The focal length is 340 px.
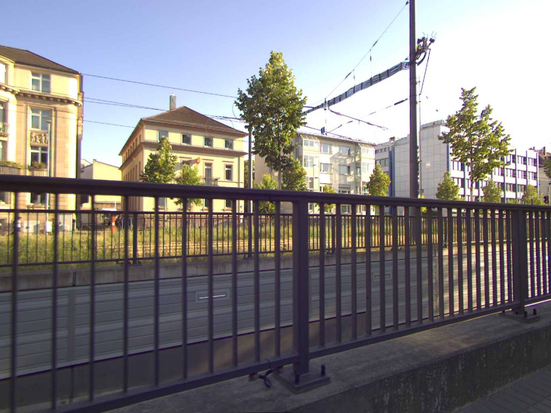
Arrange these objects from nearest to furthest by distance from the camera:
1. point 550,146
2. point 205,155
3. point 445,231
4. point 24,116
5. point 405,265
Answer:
1. point 445,231
2. point 405,265
3. point 550,146
4. point 24,116
5. point 205,155

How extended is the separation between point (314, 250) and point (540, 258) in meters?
6.73

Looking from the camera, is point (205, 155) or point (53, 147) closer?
point (53, 147)

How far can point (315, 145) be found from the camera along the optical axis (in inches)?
1992

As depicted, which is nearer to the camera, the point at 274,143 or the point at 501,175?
the point at 274,143

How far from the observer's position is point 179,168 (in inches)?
1625

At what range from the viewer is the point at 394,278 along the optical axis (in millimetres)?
9975

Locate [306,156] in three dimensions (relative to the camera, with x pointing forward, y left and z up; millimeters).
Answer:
(51183, -4648, 7183)

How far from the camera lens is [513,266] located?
314cm

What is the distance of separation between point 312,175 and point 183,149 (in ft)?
62.1

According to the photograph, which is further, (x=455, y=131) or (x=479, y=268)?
(x=455, y=131)

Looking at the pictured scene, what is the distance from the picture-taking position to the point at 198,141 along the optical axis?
42613 millimetres

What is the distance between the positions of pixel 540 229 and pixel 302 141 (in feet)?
154

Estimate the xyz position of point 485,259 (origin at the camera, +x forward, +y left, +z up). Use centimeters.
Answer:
(298, -182, -44)

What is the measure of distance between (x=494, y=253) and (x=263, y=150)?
7.29 metres

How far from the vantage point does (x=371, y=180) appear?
3184 cm

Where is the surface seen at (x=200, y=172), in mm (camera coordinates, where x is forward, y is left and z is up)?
(42561, 9485, 4078)

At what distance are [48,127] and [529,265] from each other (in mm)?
41281

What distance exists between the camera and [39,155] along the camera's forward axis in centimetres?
3790

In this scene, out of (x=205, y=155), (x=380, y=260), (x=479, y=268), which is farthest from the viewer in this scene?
(x=205, y=155)

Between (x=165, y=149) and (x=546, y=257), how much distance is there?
21.0m

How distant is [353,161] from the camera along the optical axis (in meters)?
56.2

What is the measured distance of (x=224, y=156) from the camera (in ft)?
146
